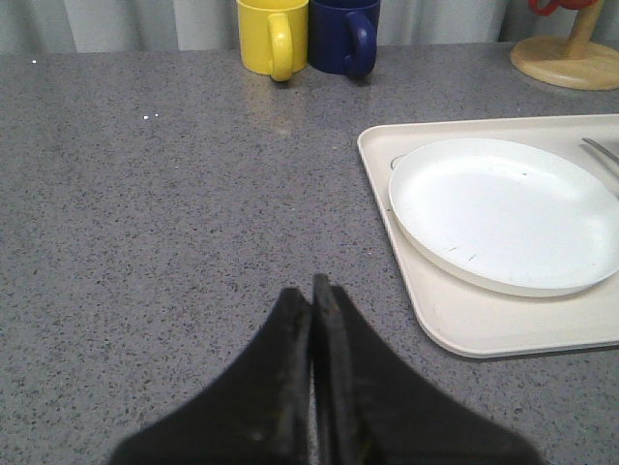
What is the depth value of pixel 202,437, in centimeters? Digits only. 6.0
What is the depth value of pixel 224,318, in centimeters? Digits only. 31.5
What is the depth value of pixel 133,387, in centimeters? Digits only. 27.8
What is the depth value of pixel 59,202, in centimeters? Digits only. 40.3
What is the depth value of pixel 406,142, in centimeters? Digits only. 48.0
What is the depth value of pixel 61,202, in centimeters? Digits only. 40.3
